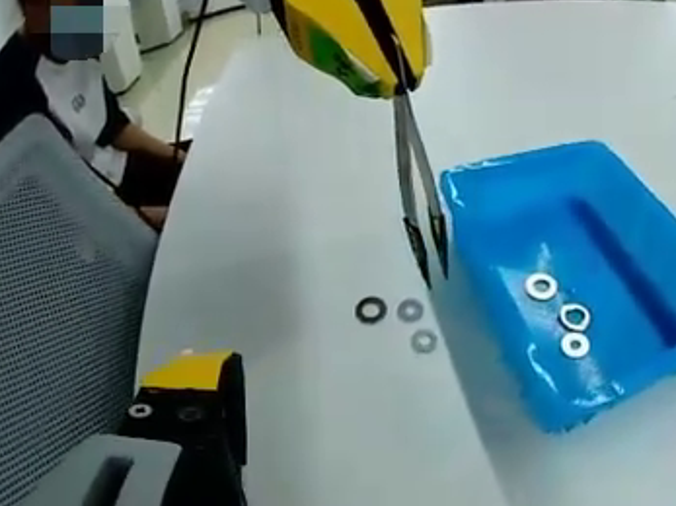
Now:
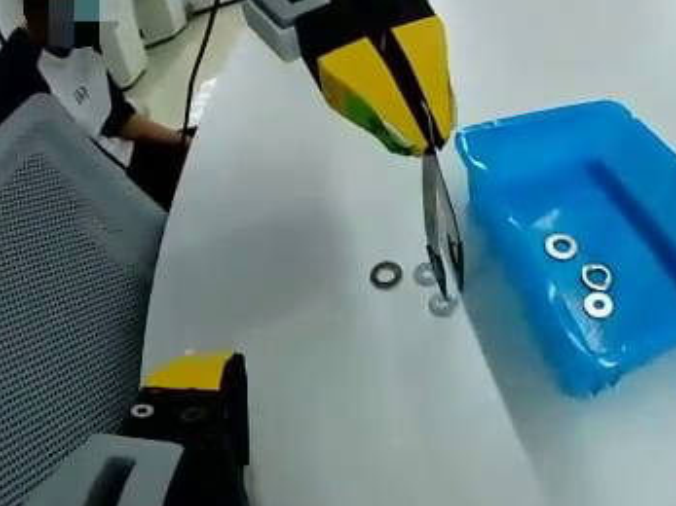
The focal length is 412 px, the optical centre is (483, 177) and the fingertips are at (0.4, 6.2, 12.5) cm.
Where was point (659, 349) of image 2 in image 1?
[634, 388]
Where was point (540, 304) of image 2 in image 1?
[518, 344]
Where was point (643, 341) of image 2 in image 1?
[619, 381]
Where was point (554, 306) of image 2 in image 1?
[531, 346]
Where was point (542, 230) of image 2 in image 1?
[523, 270]
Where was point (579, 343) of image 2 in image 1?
[554, 384]
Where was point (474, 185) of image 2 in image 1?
[457, 225]
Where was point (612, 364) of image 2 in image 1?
[586, 404]
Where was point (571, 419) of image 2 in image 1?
[546, 453]
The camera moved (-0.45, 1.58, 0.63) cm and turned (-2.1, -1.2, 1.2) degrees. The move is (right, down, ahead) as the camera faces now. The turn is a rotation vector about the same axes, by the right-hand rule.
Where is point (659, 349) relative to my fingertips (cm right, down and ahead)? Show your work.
In image 1: (634, 388)
Lens distortion: too large to triangulate
Depth by eye ≈ 14.2 cm
Right of the camera ≈ 6.9 cm
Down from the camera ≈ 6.8 cm
From the fingertips = (right, down, depth) - fingertips = (6.9, 6.8, 14.2) - (0.4, 6.2, 12.5) = (6.5, 0.6, 1.7) cm
Would the fingertips close on that exact spot? no
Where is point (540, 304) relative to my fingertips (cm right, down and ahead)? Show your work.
In image 1: (518, 344)
Lens distortion: too large to triangulate
Depth by eye ≈ 18.2 cm
Right of the camera ≈ 2.6 cm
Down from the camera ≈ 5.8 cm
From the fingertips = (right, down, depth) - fingertips = (2.6, 5.8, 18.2) - (0.4, 6.2, 12.5) = (2.2, -0.4, 5.7) cm
Would the fingertips close on that exact spot? no
